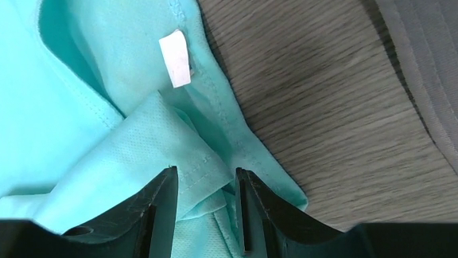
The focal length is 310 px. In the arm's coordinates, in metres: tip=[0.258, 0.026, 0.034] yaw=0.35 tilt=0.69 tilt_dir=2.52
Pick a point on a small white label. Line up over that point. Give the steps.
Small white label: pixel (173, 44)
Spot straight below the gripper: (212, 172)
Error right in the picture ≈ -0.024 m
Error up in the picture ≈ 0.061 m
Picture right, in the arm's axes = (cos(yaw), sin(yaw)) = (cos(0.35), sin(0.35)) = (0.939, 0.343)
Picture up, in the arm's axes = (-sin(yaw), cos(yaw)) = (-0.343, 0.939)
Move = error right × picture right + error up × picture up = -0.024 × (0.939, 0.343) + 0.061 × (-0.343, 0.939) = (-0.043, 0.049) m
Goal = tip + move = (0.258, 0.026) + (-0.043, 0.049) = (0.215, 0.075) m
Distance to move = √((-0.043)² + 0.049²) = 0.065 m
Lined up to begin with (within 0.02 m)? 0.065 ≥ 0.02, so no
